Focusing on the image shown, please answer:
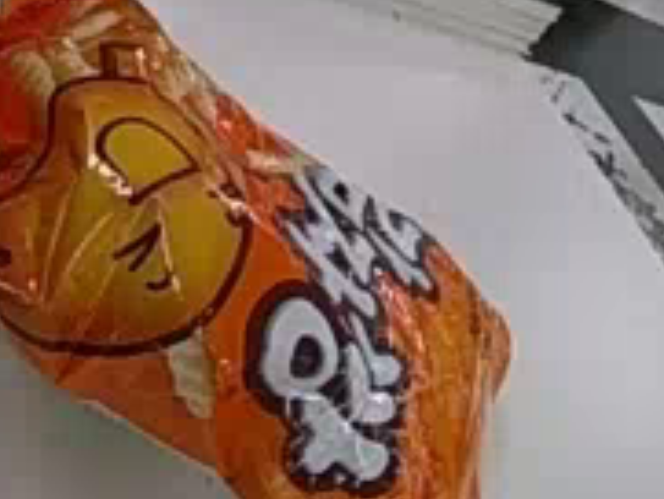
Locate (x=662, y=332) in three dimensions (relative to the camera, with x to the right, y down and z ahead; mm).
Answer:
(188, 46, 488)

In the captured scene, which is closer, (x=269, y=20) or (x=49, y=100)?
(x=49, y=100)

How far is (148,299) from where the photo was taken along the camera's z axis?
19.2 centimetres

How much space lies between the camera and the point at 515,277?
0.44m

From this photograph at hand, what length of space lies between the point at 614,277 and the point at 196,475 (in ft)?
1.07

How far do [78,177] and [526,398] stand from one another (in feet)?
0.83

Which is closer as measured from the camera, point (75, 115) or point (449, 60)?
point (75, 115)

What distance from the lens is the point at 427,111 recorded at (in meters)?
0.50

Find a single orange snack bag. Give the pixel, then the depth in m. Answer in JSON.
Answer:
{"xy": [148, 221], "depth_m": 0.192}

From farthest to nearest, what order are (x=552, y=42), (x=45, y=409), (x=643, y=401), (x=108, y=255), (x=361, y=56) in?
(x=552, y=42) → (x=361, y=56) → (x=643, y=401) → (x=45, y=409) → (x=108, y=255)

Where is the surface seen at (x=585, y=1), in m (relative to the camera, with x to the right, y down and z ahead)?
(1.178, -1.170, 3.799)

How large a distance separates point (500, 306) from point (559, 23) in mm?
3222

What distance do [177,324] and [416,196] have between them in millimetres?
253

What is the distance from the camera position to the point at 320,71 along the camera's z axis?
1.485 feet

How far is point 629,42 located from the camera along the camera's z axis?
375.4cm

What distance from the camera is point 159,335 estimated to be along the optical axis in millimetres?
194

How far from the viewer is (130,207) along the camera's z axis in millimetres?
191

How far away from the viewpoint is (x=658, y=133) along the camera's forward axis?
3177 millimetres
